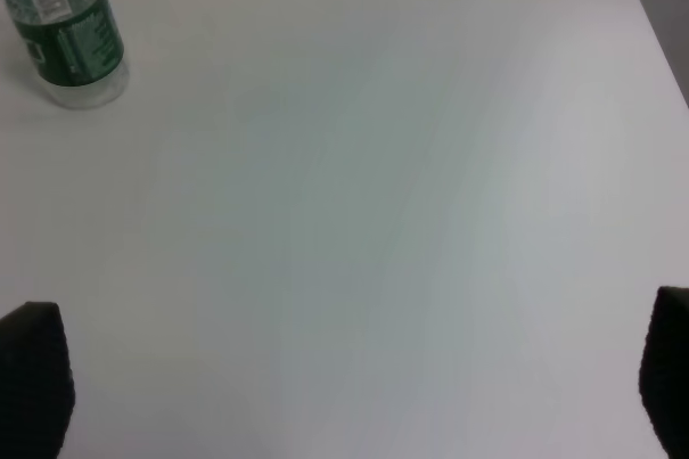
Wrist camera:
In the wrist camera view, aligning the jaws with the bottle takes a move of 0.147 m left and 0.007 m up.
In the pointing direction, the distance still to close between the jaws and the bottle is 0.292 m.
